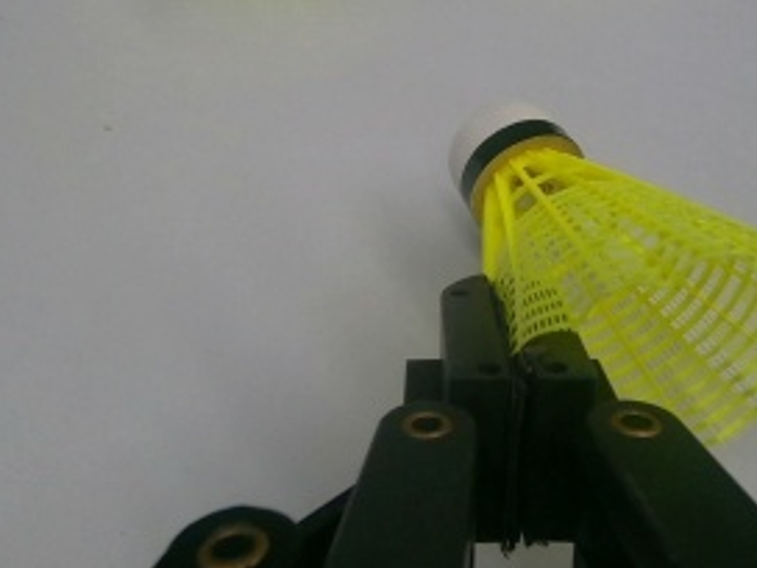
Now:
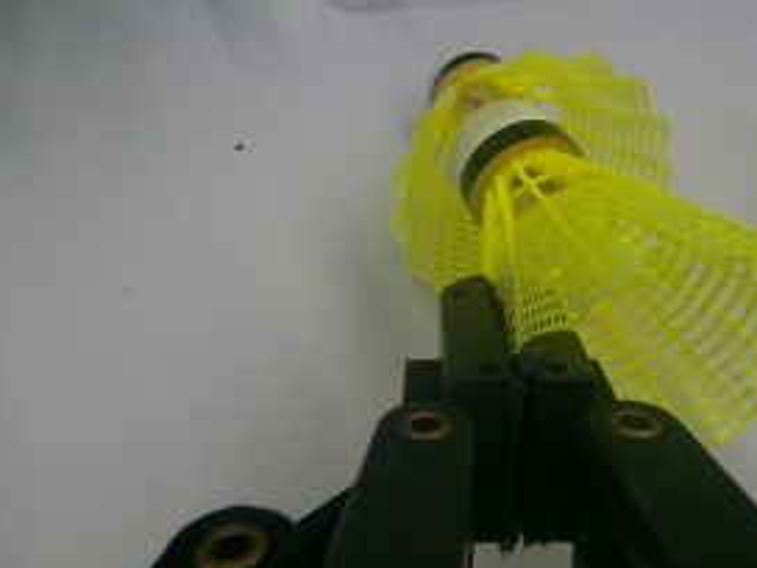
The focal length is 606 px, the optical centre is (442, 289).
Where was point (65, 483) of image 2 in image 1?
out of view
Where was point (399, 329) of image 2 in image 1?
[185, 7]
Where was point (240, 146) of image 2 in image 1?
out of view
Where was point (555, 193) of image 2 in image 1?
moved
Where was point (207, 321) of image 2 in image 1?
[24, 12]
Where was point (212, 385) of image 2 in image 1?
[37, 45]
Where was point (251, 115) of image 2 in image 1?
out of view
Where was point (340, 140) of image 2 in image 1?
out of view
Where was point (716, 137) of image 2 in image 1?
out of view
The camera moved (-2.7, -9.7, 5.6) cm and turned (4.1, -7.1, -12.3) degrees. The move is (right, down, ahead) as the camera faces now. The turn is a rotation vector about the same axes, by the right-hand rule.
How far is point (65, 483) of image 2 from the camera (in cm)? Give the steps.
Match in image 1: out of view, so can't triangulate
Estimated depth: about 11.3 cm
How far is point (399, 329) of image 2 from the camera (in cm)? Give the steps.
Match in image 1: (185, 7)
Lens distortion: small
With the camera's turn undone = (185, 7) rotated by (-4.1, 7.1, 12.3) degrees = (332, 30)
Shift in y = 30 - 329 = -299 px
Pixels from centre = 30 - 289 = -259 px
Depth = (focal length * move down - pixels from centre * move ahead) / shift = (606 * (-9.7) - (-259) * 5.6) / (-299) = (-5878.2 - (-1450.4)) / (-299) = -4427.8 / (-299) = 14.8 cm
